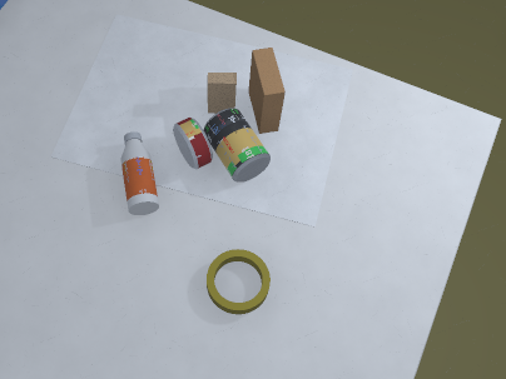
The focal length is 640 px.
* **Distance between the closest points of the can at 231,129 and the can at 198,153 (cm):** 1.1 cm
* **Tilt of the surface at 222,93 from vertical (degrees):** 0 degrees
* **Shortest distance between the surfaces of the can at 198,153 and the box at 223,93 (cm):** 5.3 cm
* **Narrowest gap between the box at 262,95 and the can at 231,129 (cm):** 2.1 cm
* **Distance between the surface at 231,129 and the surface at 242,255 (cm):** 21.1 cm
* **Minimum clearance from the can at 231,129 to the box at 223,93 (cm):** 2.3 cm
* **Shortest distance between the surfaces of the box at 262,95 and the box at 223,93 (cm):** 3.0 cm
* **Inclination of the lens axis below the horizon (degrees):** 64 degrees
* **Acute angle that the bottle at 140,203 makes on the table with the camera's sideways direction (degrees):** 78 degrees
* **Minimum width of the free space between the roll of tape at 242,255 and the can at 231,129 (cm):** 12.1 cm
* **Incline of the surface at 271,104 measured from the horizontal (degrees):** 90 degrees
